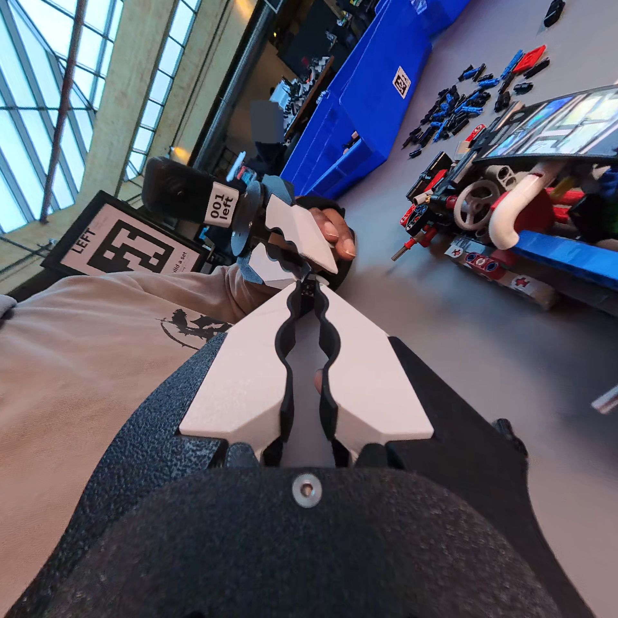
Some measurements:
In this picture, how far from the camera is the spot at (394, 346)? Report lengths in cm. 9.0
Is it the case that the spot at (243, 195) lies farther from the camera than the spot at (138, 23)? no
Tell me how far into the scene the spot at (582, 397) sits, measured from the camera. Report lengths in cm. 10.3
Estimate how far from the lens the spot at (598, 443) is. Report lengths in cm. 9.4
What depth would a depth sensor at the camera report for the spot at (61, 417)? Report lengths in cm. 20.7
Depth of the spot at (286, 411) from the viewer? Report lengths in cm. 7.1
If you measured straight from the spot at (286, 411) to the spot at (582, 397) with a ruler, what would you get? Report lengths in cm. 12.0
